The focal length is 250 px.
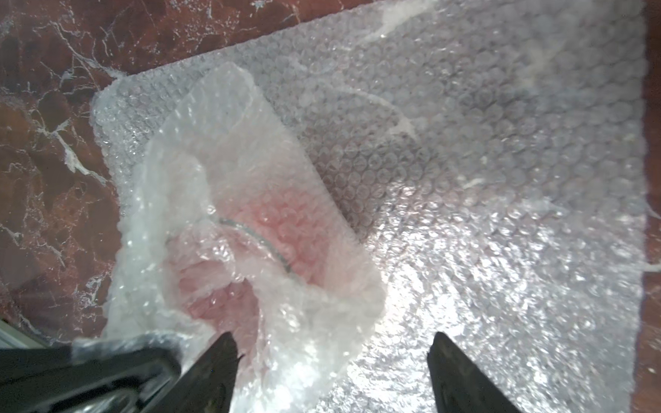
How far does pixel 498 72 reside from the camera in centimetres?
14.8

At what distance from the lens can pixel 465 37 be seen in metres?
0.150

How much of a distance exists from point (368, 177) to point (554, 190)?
0.111m

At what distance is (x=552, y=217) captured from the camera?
0.499ft

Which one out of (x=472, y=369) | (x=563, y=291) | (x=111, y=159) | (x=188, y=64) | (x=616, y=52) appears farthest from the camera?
(x=111, y=159)

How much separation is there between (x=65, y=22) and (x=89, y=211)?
0.178m

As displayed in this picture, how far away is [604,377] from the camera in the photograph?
6.20 inches

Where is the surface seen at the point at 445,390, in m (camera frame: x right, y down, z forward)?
(0.038, 0.056, 0.084)

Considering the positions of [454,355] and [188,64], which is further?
[188,64]

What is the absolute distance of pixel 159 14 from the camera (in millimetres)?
212

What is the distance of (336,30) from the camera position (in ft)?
0.564

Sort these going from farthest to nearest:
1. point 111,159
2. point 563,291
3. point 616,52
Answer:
point 111,159
point 563,291
point 616,52

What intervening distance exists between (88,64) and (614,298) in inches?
17.82

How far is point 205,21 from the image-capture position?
0.201 m

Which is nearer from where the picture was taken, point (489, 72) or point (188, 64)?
point (489, 72)

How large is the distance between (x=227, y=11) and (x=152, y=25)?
3.05 inches

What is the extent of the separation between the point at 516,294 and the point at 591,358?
5.4 centimetres

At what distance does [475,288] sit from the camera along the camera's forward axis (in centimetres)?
17.2

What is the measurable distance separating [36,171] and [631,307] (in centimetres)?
54.9

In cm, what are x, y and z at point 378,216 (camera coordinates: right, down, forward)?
(3.5, 0.7, 18.4)

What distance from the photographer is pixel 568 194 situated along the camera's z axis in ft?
0.485

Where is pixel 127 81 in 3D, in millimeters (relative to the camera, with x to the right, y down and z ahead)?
(-189, -109, 234)

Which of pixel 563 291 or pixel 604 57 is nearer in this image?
pixel 604 57
